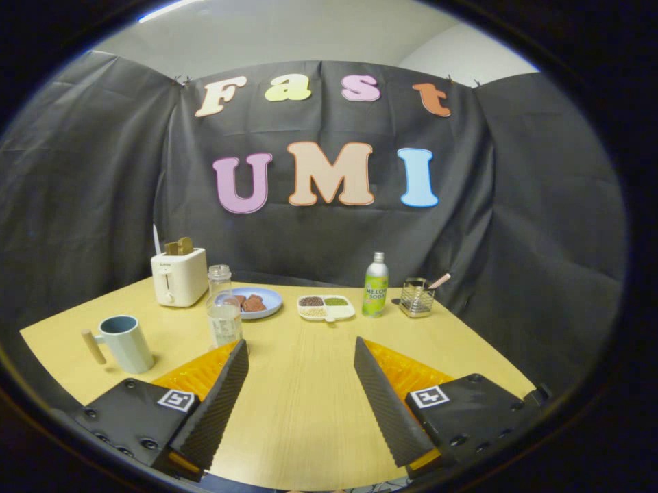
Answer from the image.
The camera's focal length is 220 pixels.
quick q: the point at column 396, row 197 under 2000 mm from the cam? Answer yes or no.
Yes
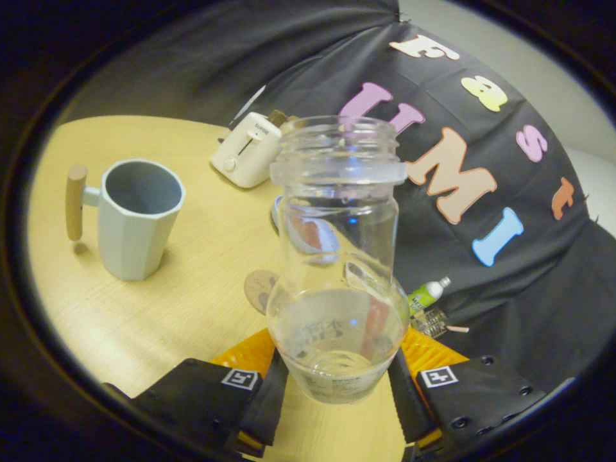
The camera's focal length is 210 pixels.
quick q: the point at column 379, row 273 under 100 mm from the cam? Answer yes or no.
Yes
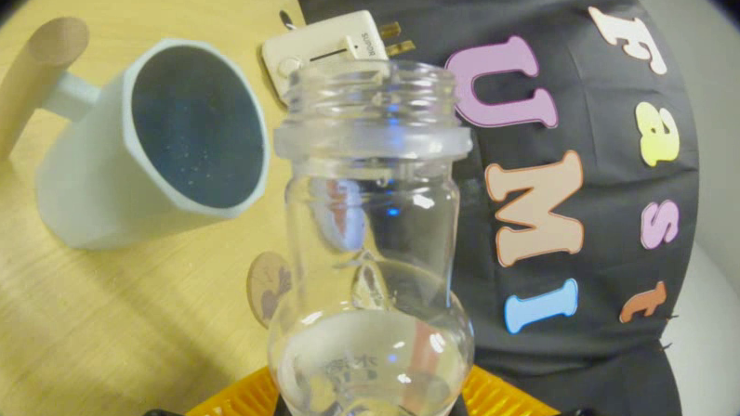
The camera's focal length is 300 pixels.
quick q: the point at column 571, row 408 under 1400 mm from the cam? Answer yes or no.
Yes
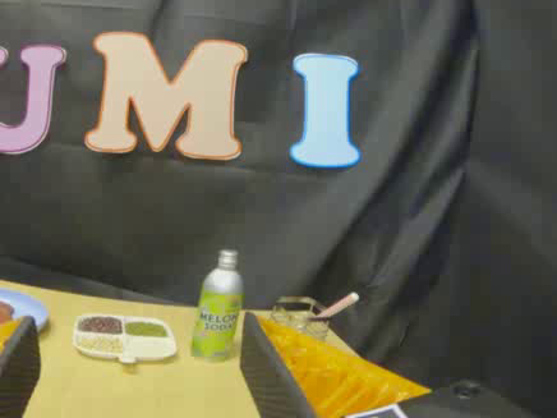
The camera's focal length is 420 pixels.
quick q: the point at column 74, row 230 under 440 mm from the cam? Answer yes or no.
No
